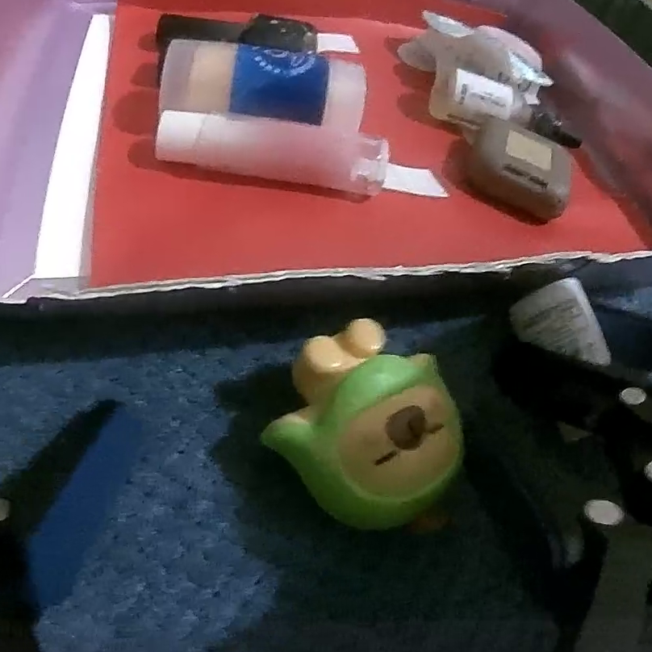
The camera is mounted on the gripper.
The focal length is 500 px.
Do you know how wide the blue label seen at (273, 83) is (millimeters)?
Around 34 mm across.
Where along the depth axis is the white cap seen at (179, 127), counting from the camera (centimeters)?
Roughly 16.2 cm.
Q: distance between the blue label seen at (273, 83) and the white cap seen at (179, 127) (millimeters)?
37 mm
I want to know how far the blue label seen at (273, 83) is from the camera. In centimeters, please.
Close to 16.8 cm.
